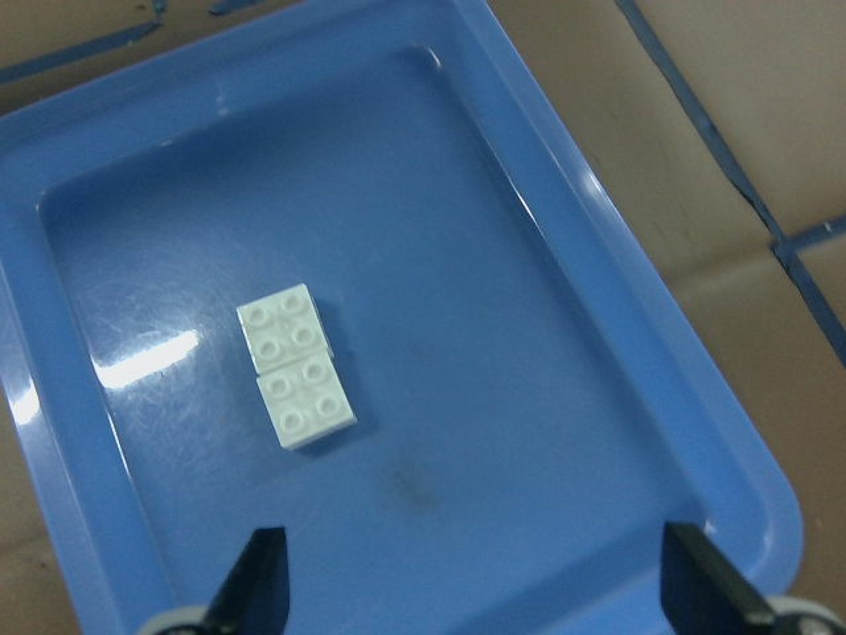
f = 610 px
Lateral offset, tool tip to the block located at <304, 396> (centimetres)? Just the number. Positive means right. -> -6.3
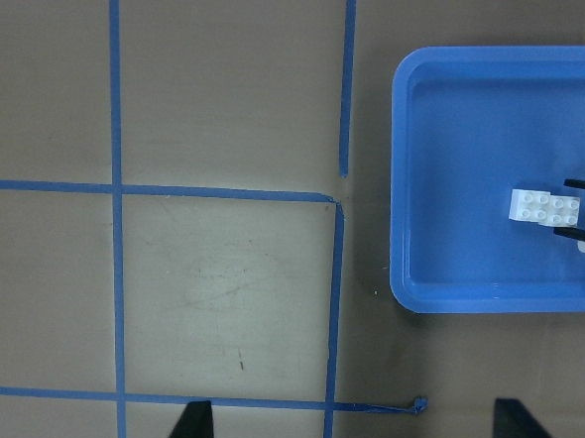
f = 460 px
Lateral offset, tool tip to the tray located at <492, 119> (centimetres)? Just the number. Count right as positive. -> 16.5
